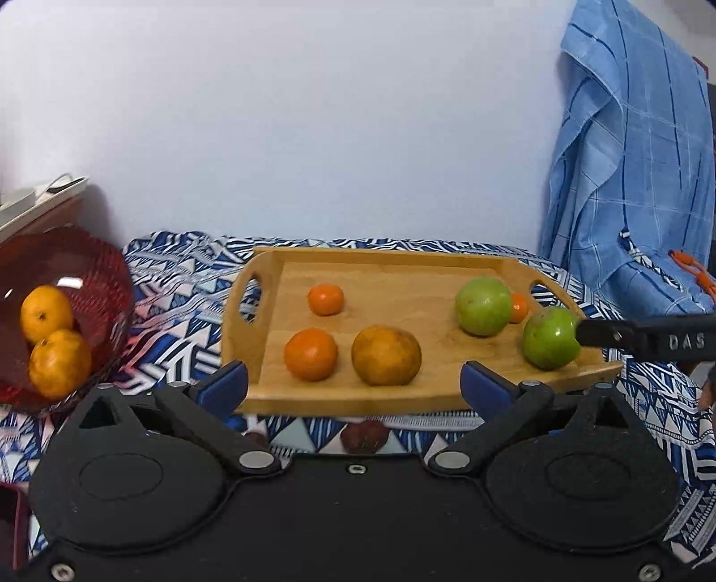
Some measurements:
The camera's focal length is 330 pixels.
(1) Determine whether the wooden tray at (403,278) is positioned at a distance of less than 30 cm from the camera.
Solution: No.
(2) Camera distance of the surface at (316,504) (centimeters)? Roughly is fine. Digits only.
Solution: 5
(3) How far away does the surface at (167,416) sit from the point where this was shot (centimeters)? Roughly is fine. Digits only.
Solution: 8
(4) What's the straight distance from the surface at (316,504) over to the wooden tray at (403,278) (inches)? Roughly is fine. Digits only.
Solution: 15
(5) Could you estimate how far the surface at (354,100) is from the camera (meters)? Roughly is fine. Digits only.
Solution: 0.50
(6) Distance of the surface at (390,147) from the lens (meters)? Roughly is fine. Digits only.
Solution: 0.55
